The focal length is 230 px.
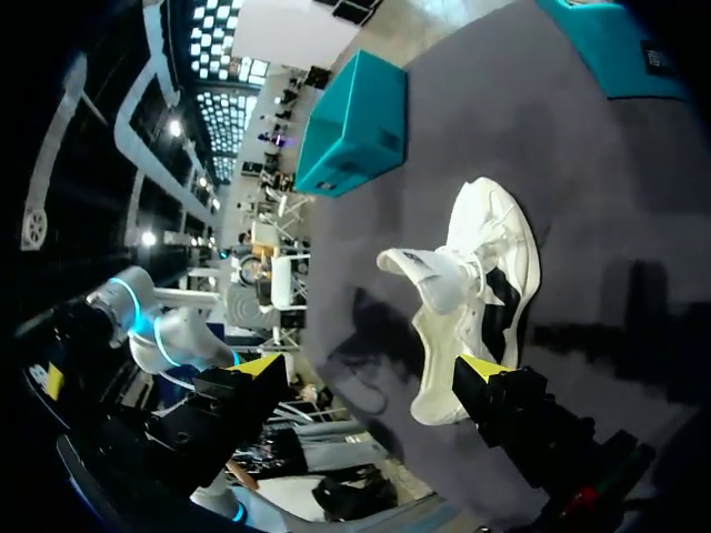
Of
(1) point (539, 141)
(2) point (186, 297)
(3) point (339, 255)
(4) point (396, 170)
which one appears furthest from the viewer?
(2) point (186, 297)

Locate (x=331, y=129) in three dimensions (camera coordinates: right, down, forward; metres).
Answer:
(-0.129, -0.478, 0.666)

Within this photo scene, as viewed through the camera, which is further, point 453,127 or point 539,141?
point 453,127

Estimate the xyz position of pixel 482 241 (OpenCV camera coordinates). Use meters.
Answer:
(0.107, -0.030, 0.204)

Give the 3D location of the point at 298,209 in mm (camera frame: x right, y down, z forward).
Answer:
(-1242, -1095, 3789)

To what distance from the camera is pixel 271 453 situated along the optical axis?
3.198ft

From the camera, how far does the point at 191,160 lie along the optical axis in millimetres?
4914

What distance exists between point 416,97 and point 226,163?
7459 mm

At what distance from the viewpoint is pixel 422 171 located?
394mm

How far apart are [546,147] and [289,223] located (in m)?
3.964

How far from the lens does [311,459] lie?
3.444 ft

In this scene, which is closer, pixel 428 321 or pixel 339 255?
pixel 428 321

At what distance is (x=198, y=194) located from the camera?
5472 millimetres

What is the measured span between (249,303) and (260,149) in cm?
471.1

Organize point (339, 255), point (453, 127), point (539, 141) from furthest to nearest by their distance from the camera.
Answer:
point (339, 255)
point (453, 127)
point (539, 141)

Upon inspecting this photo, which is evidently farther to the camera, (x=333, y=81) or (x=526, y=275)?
(x=333, y=81)

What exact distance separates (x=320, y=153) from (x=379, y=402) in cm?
71.2

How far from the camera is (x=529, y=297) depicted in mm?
215

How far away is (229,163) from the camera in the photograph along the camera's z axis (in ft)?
18.419

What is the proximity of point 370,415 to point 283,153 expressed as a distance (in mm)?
6286

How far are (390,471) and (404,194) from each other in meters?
2.209

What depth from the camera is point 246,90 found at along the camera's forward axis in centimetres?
412.4

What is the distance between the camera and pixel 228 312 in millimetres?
2653
